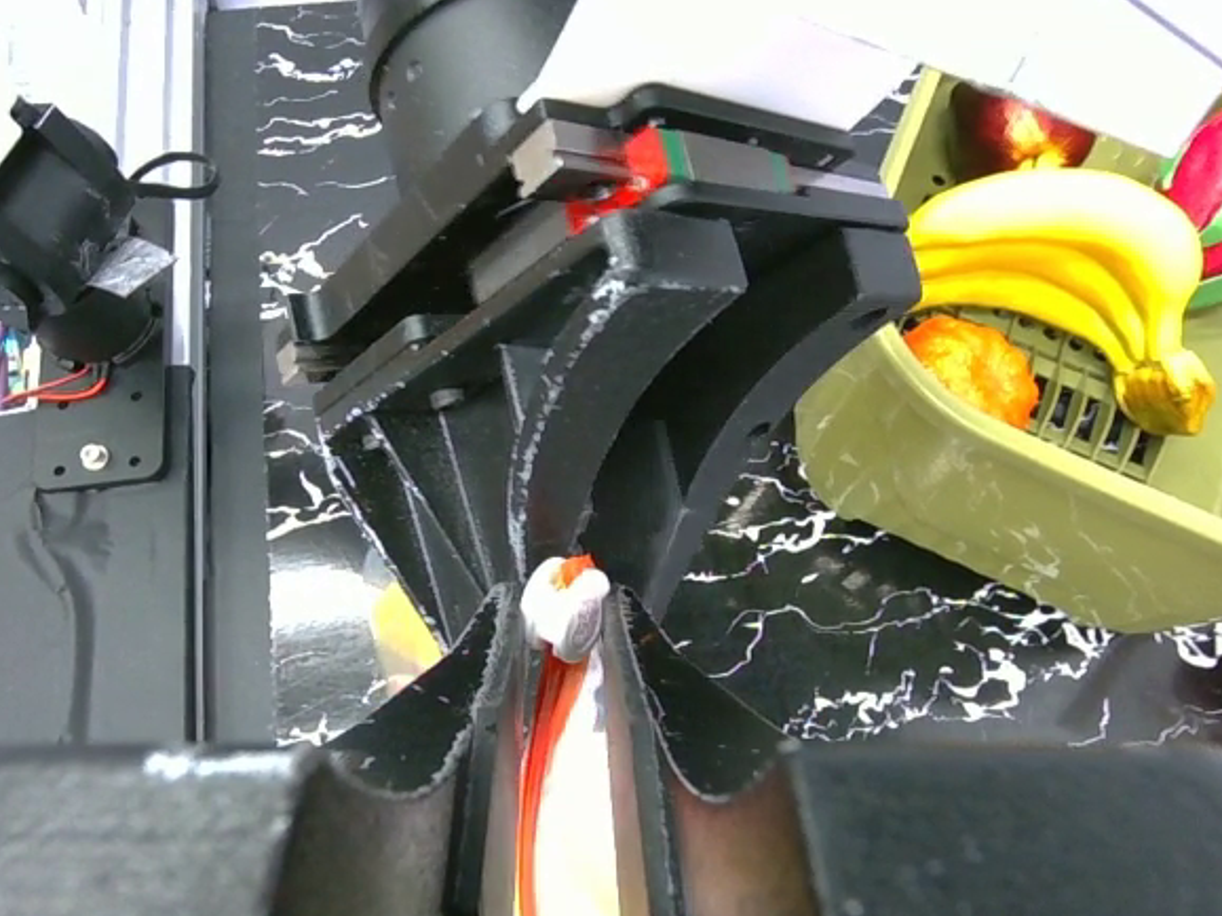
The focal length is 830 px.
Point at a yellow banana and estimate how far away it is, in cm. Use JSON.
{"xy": [1102, 214], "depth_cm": 38.9}
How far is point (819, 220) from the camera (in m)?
0.123
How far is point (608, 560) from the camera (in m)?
0.168
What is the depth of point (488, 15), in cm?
13.6
